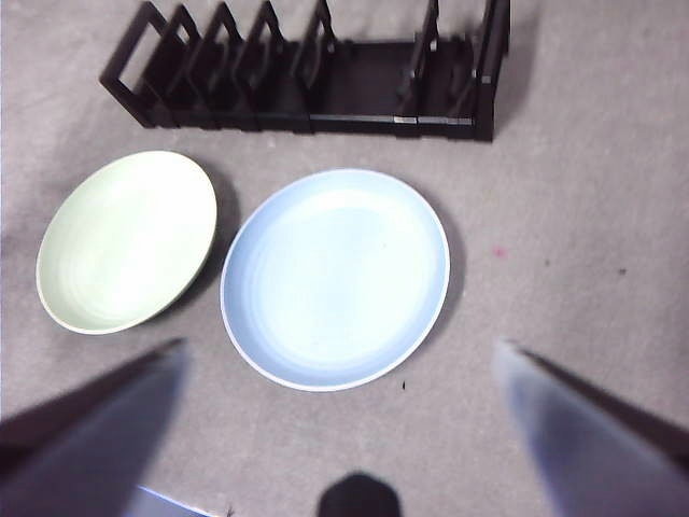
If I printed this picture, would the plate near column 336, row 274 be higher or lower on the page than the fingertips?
higher
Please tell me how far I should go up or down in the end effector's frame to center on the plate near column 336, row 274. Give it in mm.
down 99
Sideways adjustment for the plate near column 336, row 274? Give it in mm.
left 14
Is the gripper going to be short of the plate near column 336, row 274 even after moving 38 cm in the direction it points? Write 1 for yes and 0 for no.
0
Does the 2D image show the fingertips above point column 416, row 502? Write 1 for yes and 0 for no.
1
